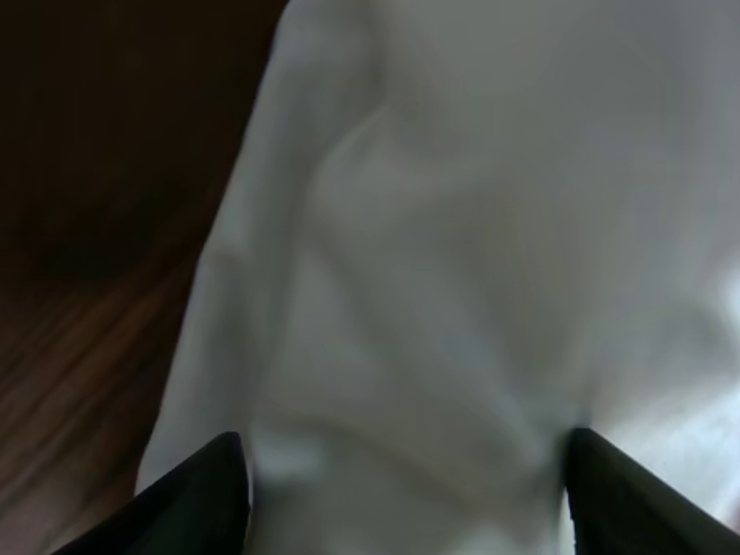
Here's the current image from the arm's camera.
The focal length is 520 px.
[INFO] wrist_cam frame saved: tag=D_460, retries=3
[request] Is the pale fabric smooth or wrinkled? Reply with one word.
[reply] Wrinkled
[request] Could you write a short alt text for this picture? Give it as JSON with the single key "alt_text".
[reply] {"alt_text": "Blurry close-up of pale fabric on a dark brown surface, with two black gripper fingertips at the bottom edge"}
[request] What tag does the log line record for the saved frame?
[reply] The recorded tag is D_460.
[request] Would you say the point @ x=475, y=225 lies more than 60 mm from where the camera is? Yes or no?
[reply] yes
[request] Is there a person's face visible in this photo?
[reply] No, there is no face in view.
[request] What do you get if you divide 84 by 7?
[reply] It comes to 12.
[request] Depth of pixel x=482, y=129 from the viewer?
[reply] roughly 136 mm
